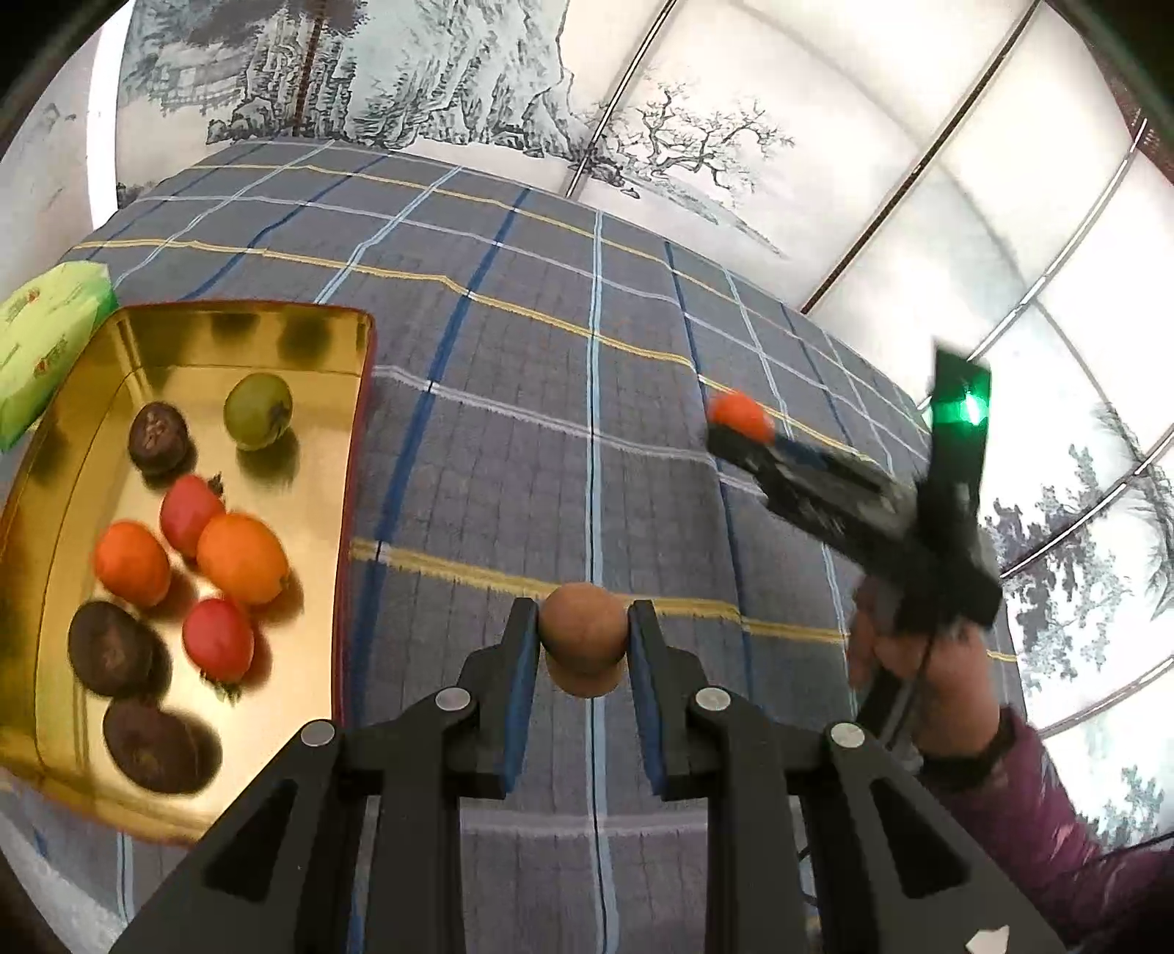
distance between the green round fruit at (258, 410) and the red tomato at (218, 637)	103 millimetres
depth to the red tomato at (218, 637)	117 millimetres
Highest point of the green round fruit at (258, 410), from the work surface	34 millimetres
